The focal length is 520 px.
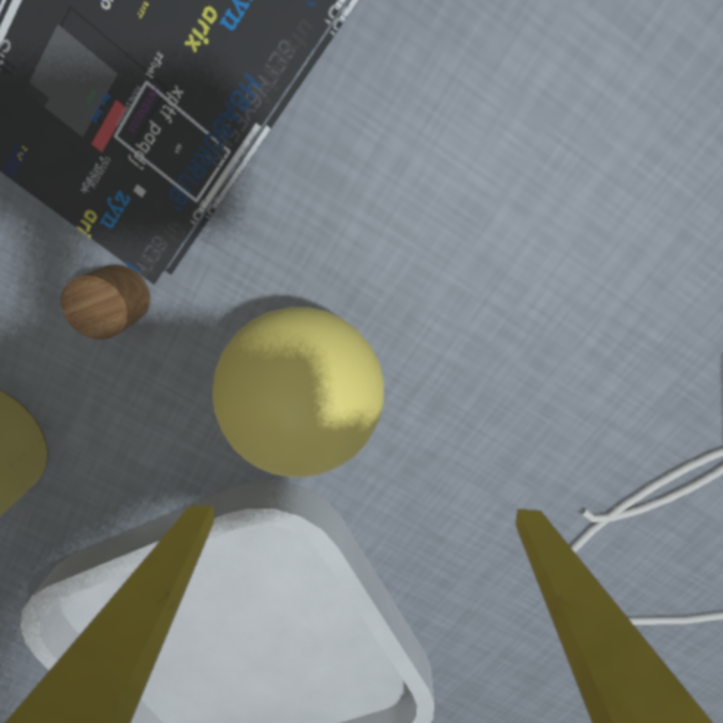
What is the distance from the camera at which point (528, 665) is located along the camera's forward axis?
0.254 m

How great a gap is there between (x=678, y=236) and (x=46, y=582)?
0.286m

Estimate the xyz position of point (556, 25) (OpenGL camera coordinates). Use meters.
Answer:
(0.058, 0.100, -0.156)

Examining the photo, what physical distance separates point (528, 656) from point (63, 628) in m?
0.224

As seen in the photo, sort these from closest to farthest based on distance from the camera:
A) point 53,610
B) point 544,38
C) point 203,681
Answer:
point 544,38, point 53,610, point 203,681

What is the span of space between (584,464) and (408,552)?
3.33 inches

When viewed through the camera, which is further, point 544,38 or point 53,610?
point 53,610

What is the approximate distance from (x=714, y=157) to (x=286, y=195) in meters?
0.139

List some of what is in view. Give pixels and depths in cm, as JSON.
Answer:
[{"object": "tray", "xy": [255, 644], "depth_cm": 25.1}, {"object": "cylinder", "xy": [104, 301], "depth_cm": 17.1}, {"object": "ball", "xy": [298, 392], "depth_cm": 14.5}]

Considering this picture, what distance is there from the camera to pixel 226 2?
0.472ft

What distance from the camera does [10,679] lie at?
0.888 ft

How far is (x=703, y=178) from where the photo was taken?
0.558 feet

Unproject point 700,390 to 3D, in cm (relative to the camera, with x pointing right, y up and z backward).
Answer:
(12.9, -1.1, -19.7)

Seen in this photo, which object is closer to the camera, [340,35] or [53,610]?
[340,35]

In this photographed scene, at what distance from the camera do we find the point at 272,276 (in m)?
0.187

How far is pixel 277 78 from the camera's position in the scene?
150mm

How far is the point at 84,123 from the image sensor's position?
0.156 metres

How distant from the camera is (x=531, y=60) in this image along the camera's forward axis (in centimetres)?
16.0
